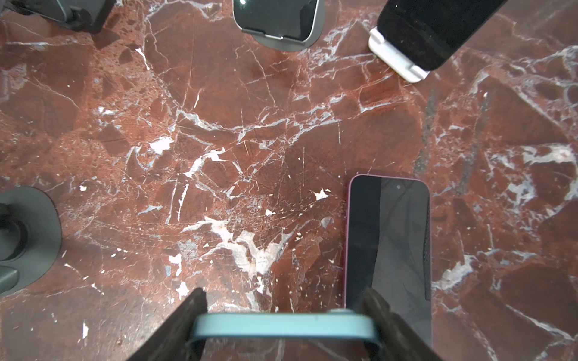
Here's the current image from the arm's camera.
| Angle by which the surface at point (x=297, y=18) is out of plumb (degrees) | 33 |
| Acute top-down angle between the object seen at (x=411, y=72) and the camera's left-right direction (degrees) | 42 |
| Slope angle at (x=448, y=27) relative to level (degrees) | 67 |
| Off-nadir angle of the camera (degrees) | 11 |
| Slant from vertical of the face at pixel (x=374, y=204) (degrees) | 88 |
